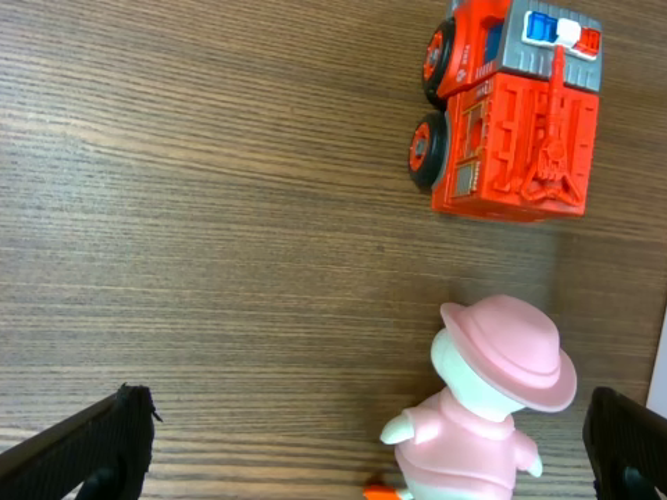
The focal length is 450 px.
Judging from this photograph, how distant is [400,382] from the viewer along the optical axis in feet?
0.74

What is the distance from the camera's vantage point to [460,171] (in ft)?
0.57

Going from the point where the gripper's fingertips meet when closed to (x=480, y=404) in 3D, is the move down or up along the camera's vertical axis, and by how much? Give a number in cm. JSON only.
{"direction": "down", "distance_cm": 3.2}

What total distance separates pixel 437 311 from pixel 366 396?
0.06m

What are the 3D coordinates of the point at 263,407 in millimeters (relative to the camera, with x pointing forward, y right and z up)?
(216, -33, -75)

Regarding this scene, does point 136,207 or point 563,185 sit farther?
point 136,207

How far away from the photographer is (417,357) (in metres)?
0.23

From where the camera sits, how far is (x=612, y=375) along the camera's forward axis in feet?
0.79

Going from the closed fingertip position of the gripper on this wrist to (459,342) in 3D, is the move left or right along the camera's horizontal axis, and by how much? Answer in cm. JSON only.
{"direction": "right", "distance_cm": 4.5}

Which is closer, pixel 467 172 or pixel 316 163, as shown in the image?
pixel 467 172

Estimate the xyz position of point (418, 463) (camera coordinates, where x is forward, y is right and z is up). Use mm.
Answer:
(193, 37, -93)

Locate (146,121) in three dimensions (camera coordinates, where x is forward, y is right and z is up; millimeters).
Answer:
(207, -82, 57)

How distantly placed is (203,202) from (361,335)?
9.7 centimetres

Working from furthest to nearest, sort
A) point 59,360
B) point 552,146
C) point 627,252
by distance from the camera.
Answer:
point 627,252 → point 59,360 → point 552,146

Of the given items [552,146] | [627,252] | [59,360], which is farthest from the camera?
[627,252]

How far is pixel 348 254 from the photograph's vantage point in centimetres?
21.9

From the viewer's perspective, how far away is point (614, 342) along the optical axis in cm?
24.0

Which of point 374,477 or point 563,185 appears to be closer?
point 563,185

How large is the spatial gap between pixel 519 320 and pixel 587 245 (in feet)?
0.29

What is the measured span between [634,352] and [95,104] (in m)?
0.30

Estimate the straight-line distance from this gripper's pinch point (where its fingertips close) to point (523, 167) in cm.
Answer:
11.0

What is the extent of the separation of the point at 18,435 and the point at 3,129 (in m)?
0.13

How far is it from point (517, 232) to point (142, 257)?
18.3cm

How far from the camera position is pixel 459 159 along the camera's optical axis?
17.8cm

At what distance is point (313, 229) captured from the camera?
217mm

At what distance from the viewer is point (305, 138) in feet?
0.71

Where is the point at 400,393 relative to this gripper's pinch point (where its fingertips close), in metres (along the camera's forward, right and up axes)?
(0.130, 0.027, -0.038)
